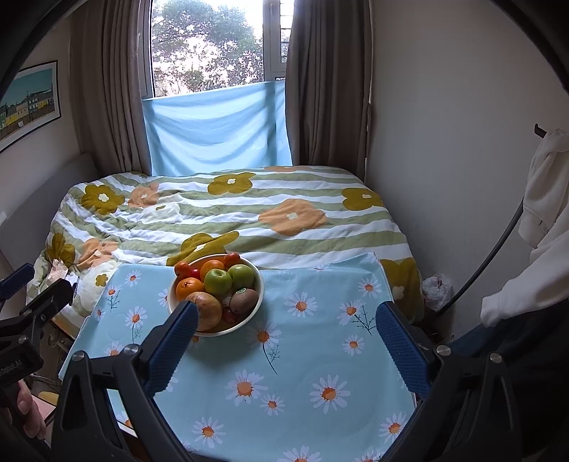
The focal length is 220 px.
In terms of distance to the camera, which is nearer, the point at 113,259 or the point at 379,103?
the point at 113,259

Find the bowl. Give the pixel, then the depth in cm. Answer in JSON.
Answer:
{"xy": [216, 295], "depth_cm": 37.5}

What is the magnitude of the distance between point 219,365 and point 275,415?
128 millimetres

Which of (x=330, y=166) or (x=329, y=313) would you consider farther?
(x=330, y=166)

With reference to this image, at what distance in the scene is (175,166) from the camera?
1.517 metres

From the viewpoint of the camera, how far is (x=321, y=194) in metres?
1.101

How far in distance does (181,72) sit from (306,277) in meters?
1.650

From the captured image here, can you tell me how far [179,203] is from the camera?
3.449 ft

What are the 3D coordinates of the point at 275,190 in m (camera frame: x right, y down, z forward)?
(-0.054, -0.274, 1.125)

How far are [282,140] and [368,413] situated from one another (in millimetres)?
1656

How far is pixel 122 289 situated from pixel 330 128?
4.784ft

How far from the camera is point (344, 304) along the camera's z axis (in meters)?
0.417

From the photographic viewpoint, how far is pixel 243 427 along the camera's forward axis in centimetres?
23.9

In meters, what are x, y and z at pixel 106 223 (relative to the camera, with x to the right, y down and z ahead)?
(-1.009, -0.106, 0.920)

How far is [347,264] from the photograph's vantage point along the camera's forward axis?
513 millimetres

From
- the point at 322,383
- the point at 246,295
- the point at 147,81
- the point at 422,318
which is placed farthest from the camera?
the point at 147,81

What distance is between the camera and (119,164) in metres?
1.241

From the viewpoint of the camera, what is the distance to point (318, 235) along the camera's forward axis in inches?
33.81
